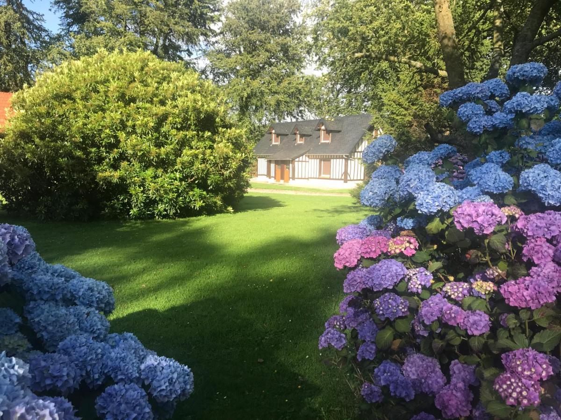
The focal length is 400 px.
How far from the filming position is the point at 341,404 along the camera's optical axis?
2.99 metres

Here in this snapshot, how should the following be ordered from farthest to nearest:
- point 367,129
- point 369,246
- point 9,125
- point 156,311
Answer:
point 367,129
point 9,125
point 156,311
point 369,246

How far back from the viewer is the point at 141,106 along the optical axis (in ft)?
40.4

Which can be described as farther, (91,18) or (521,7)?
(91,18)

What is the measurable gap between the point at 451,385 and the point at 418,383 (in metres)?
0.17

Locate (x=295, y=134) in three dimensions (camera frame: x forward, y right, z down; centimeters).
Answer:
(4041, 150, -771)

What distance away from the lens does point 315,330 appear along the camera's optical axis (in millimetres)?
4211

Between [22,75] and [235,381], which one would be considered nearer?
[235,381]

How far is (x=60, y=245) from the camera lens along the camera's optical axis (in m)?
8.68

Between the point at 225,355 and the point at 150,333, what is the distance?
890 millimetres

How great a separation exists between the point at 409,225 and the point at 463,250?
0.36m

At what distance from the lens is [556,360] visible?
1.82 m

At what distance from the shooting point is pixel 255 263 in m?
6.96

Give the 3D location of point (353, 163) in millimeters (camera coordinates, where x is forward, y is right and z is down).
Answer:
(34281, 6335, -4028)

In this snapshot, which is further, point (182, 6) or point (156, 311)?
point (182, 6)

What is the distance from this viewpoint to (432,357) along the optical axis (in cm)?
221

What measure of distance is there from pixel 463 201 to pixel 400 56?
24.5ft

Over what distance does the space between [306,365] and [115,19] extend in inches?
1176

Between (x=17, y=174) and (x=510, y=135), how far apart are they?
13.0 m

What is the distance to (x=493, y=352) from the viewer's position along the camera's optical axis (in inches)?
79.7

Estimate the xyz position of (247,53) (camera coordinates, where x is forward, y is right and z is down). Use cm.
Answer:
(3844, -320, -1523)

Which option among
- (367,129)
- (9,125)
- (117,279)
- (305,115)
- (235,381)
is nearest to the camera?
(235,381)

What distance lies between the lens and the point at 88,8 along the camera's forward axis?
26.8 meters
